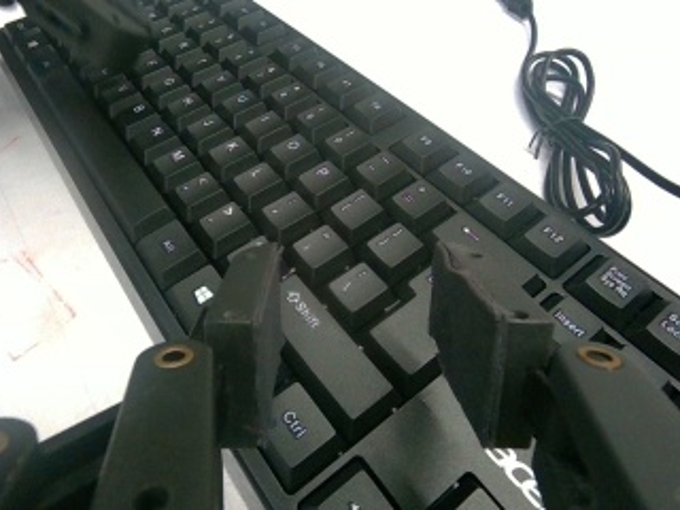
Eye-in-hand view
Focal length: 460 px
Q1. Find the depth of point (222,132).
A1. Maybe 18.1 centimeters.

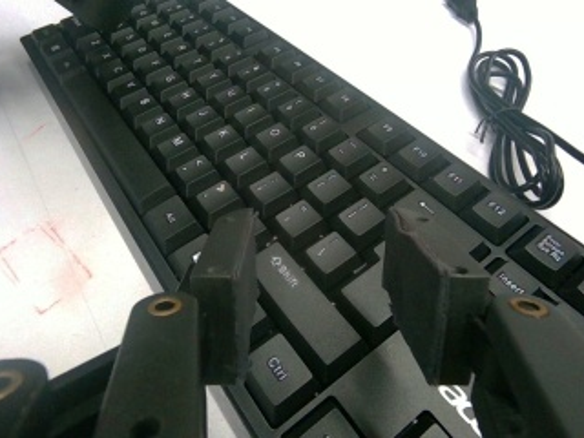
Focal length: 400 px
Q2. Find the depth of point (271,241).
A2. Maybe 14.8 centimeters.

